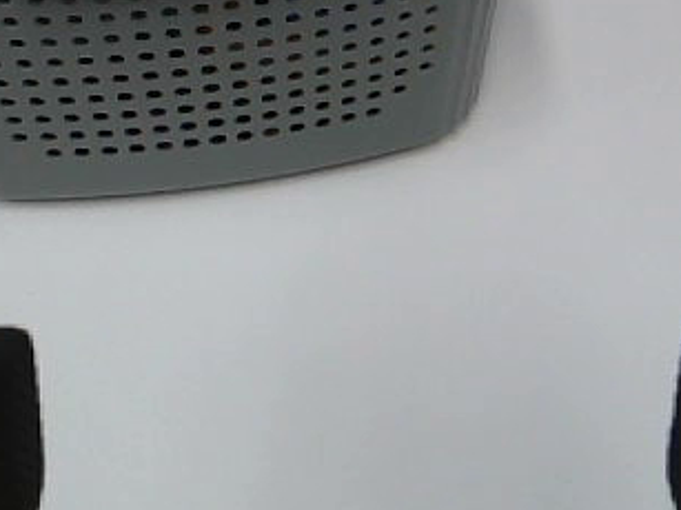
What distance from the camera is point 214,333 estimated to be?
1.364ft

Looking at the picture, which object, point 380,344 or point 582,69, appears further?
point 582,69

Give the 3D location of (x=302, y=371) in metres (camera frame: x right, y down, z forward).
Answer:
(-0.014, 0.042, 0.407)

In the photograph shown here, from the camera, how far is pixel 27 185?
0.433 metres

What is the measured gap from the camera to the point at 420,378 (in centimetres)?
40.5

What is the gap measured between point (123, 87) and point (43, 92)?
1.09 inches

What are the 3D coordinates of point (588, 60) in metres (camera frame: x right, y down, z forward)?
(0.114, -0.088, 0.493)

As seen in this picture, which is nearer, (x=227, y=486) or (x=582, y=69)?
(x=227, y=486)

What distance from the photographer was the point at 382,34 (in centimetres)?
38.8

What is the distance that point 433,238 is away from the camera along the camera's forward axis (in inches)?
17.28

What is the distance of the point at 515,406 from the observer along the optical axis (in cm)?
39.8

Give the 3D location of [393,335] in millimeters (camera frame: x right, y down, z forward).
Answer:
(20, 30, 415)

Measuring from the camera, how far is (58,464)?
389 mm

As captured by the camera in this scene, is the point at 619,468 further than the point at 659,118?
No

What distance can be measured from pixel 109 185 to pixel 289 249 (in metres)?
0.076

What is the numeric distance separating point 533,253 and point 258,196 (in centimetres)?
11.4

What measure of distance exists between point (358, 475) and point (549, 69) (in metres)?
0.209

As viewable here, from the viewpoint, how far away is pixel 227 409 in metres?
0.399

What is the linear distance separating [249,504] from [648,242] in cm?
18.4

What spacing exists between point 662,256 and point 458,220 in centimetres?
8.1

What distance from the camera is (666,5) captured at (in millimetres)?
513
